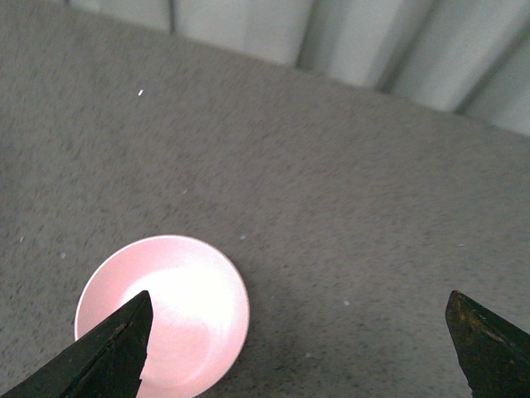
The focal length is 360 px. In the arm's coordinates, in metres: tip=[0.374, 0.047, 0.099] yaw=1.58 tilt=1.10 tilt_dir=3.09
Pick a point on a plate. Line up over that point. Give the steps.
Plate: at (194, 285)
Where the gripper would land: (237, 394)
Error right in the image ≈ -0.042 m
Error up in the image ≈ 0.082 m
Image right, in the arm's axes = (cos(yaw), sin(yaw)) = (cos(1.58), sin(1.58)) = (-0.009, 1.000)
Image up, in the arm's axes = (-sin(yaw), cos(yaw)) = (-1.000, -0.009)
Move = error right × image right + error up × image up = -0.042 × (-0.009, 1.000) + 0.082 × (-1.000, -0.009) = (-0.082, -0.043) m
New position = tip + move = (0.374, 0.047) + (-0.082, -0.043) = (0.292, 0.004) m
Distance to move = √((-0.082)² + (-0.043)²) = 0.093 m
Already lined up (within 0.02 m)? 0.093 ≥ 0.02, so no
